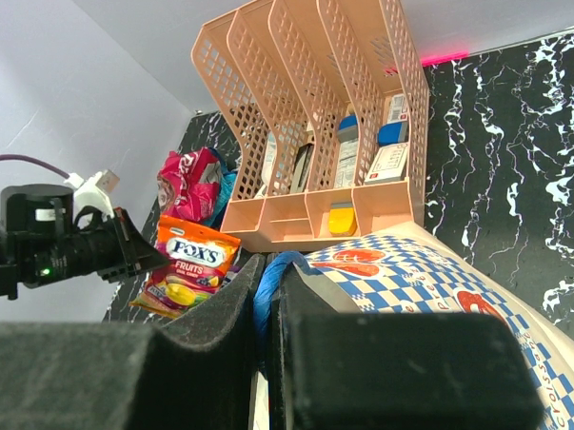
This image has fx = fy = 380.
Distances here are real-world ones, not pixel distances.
spatial distance the spot at pixel (465, 30) to the spot at pixel (504, 149) = 24.6 centimetres
depth at the spot at pixel (346, 11) = 56.7 centimetres
the spot at pixel (284, 71) depth from viewpoint = 70.1 centimetres
nearer item, the spot at pixel (104, 185) vs the spot at pixel (532, 30) = the spot at pixel (104, 185)
the spot at pixel (504, 149) depth estimate = 55.3 centimetres
the spot at pixel (465, 30) range from camera = 65.1 centimetres
distance camera to the spot at pixel (282, 84) = 71.2 centimetres
